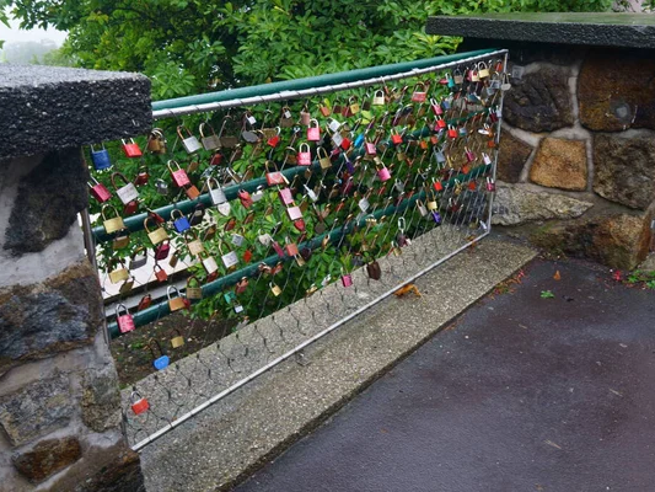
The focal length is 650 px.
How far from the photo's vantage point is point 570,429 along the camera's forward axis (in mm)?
2155

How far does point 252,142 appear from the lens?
212 cm

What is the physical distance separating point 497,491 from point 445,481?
0.15 m

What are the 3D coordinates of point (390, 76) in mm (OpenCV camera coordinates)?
(238, -643, 2466)

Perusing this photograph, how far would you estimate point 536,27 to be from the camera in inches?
118

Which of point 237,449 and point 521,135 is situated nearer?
point 237,449

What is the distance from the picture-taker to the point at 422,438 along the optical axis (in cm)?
211

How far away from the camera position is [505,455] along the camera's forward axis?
2.04 metres

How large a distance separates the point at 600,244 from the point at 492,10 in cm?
182

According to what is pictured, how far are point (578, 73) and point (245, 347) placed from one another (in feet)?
6.73

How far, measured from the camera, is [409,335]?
262cm

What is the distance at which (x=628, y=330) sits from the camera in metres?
2.76

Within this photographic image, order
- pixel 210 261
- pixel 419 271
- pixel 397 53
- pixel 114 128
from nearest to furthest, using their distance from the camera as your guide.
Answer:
pixel 114 128 → pixel 210 261 → pixel 419 271 → pixel 397 53

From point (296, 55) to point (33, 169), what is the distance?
3172 millimetres

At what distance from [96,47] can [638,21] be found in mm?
4667

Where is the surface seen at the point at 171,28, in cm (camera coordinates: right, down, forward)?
(-132, -183, 545)

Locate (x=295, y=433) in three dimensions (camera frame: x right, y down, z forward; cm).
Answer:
(-10, 60, 207)

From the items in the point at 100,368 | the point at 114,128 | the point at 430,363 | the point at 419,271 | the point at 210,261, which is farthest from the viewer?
the point at 419,271

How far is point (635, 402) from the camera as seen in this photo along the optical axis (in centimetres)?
229

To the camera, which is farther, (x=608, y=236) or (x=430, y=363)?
(x=608, y=236)

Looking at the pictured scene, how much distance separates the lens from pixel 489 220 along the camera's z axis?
3576 millimetres

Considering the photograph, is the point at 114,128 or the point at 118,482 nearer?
the point at 114,128

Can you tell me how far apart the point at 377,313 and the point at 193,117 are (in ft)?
7.79
